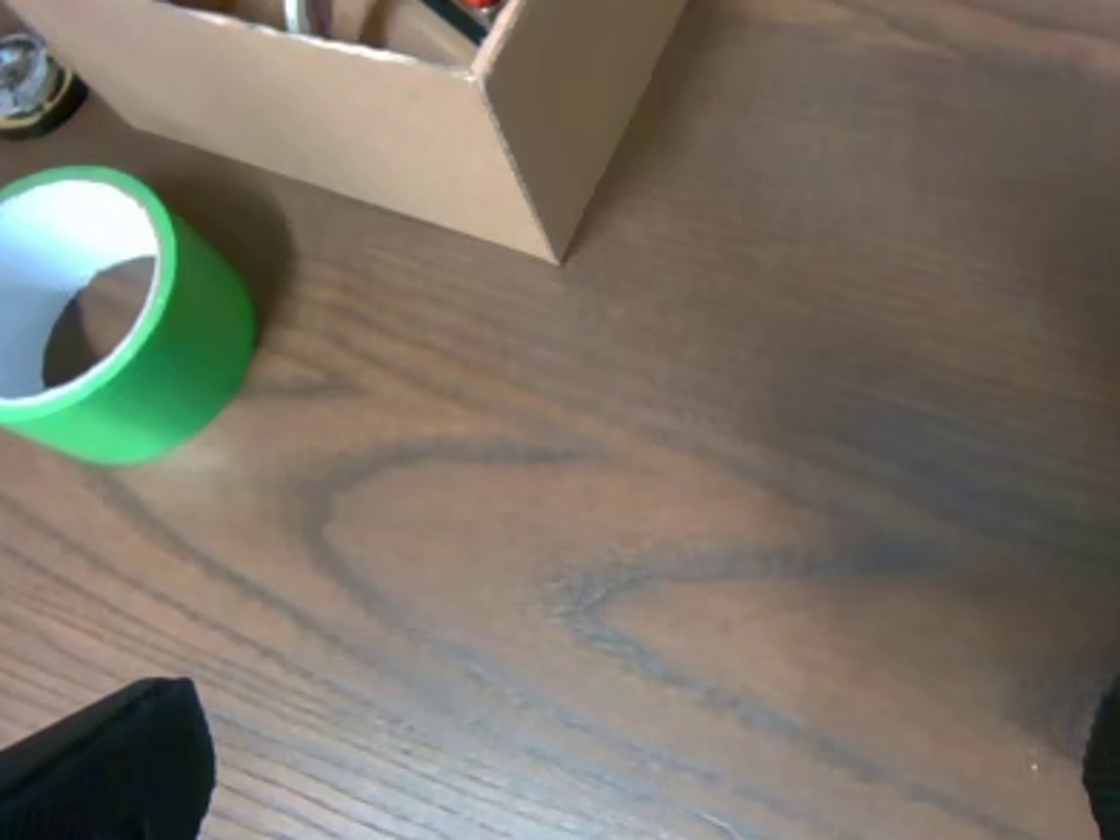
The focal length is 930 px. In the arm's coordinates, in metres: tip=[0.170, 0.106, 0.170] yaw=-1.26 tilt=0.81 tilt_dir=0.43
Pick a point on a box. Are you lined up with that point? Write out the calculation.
Box: at (470, 144)
Spot straight below the gripper: (725, 761)
Error right in the picture: about -0.064 m
Error up in the picture: about 0.162 m
Picture right, in the arm's axes = (cos(yaw), sin(yaw)) = (cos(-1.26), sin(-1.26)) = (0.306, -0.952)
Picture up, in the arm's axes = (-sin(yaw), cos(yaw)) = (0.952, 0.306)
Move = error right * picture right + error up * picture up = -0.064 * (0.306, -0.952) + 0.162 * (0.952, 0.306) = (0.135, 0.110) m
New position = tip + move = (0.170, 0.106) + (0.135, 0.110) = (0.305, 0.216) m
Length of the move = sqrt(0.135^2 + 0.110^2) = 0.174 m
Lined up (within 0.02 m)? 0.174 >= 0.02, so no
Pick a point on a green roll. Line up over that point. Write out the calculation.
Green roll: at (75, 221)
Spot straight below the gripper: (725, 761)
Error right in the picture: about -0.217 m
Error up in the picture: about 0.172 m
Picture right, in the arm's axes = (cos(yaw), sin(yaw)) = (cos(-1.26), sin(-1.26)) = (0.306, -0.952)
Picture up, in the arm's axes = (-sin(yaw), cos(yaw)) = (0.952, 0.306)
Move = error right * picture right + error up * picture up = -0.217 * (0.306, -0.952) + 0.172 * (0.952, 0.306) = (0.097, 0.259) m
New position = tip + move = (0.170, 0.106) + (0.097, 0.259) = (0.267, 0.365) m
Length of the move = sqrt(0.097^2 + 0.259^2) = 0.277 m
Already lined up (within 0.02 m)? 0.277 >= 0.02, so no
